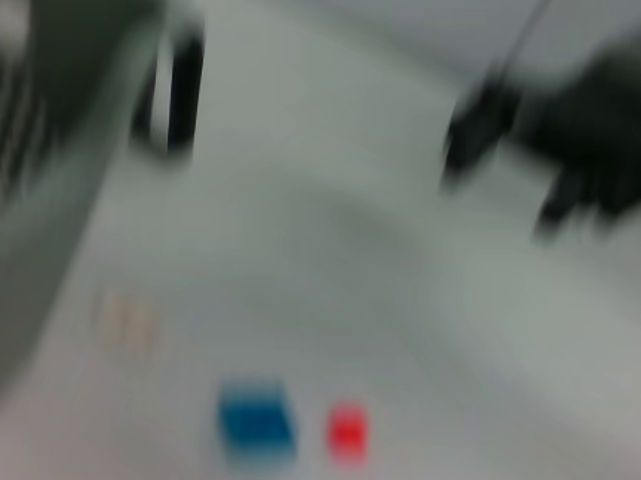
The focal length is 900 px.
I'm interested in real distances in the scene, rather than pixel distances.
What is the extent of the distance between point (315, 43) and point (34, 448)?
485 mm

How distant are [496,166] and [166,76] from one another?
0.907 ft

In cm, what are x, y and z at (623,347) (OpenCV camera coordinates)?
(19.7, 7.0, 60.2)

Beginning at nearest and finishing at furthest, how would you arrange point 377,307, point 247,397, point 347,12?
1. point 247,397
2. point 377,307
3. point 347,12

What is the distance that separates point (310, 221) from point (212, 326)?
0.128 metres

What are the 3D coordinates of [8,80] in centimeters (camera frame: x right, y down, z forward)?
(-13.3, -6.8, 37.9)

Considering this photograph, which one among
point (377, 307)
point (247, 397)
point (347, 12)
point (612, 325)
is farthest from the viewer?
point (347, 12)

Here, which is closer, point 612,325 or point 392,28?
point 612,325

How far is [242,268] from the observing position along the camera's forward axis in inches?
19.60

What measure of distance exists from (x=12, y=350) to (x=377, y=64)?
0.499m

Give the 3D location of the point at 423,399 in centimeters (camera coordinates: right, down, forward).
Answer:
(5.4, 8.4, 48.1)

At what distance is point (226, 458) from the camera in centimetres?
39.7

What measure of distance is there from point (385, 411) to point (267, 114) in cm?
25.9

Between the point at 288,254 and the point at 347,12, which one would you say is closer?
the point at 288,254

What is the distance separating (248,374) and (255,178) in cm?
16.7

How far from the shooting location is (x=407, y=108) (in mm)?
736

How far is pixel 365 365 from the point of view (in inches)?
18.97

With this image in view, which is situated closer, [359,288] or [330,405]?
[330,405]

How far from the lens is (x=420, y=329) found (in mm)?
525

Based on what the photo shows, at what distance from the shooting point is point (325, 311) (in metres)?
0.500

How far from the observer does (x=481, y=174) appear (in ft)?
2.303

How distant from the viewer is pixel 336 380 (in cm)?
46.3

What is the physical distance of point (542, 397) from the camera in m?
0.525
